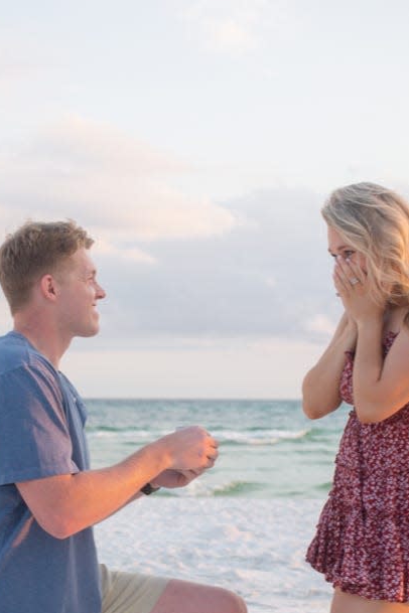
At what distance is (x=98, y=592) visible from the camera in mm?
3007

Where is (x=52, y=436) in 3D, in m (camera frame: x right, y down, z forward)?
(-0.44, 0.37, 2.78)

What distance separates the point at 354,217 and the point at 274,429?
124 ft

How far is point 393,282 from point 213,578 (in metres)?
6.42

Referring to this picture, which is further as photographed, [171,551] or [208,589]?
[171,551]

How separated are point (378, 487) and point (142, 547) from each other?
25.7 feet

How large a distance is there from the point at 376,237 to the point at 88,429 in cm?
3938

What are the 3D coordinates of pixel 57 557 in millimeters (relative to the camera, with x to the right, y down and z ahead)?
(-441, 754, 2875)

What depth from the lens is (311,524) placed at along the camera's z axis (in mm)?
12427

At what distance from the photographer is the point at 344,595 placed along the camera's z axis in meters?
2.94

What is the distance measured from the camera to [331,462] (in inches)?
990

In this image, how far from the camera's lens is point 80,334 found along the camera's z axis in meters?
3.14

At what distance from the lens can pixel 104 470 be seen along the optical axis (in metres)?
2.86

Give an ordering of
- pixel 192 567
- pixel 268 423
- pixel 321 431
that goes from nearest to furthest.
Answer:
pixel 192 567, pixel 321 431, pixel 268 423

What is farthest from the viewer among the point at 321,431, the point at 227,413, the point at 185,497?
the point at 227,413

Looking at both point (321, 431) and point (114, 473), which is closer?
point (114, 473)

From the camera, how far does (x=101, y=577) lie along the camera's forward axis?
3097 mm

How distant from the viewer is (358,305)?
297 centimetres

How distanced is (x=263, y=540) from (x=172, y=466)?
811cm

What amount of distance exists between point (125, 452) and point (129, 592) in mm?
26644

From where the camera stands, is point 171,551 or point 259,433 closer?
point 171,551

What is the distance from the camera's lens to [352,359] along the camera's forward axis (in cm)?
312

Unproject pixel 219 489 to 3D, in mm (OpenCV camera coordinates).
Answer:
(296, 3572, 18921)
